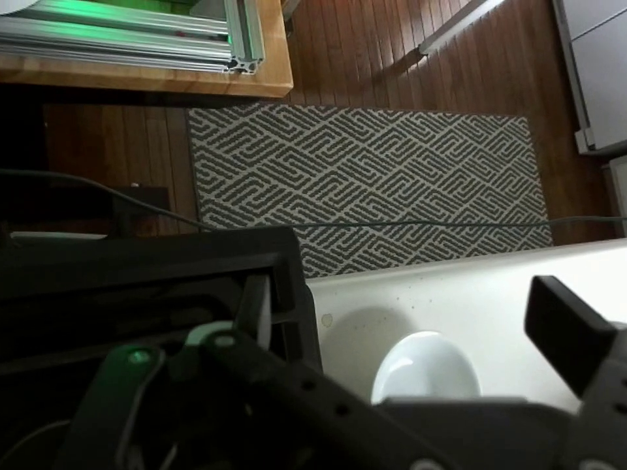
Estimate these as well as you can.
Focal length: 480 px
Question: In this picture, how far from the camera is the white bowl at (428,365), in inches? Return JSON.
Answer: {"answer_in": 19.0}

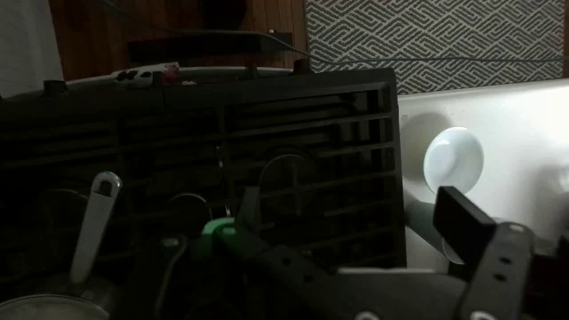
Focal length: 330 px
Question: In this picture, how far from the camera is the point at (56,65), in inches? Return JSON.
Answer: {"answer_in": 49.1}

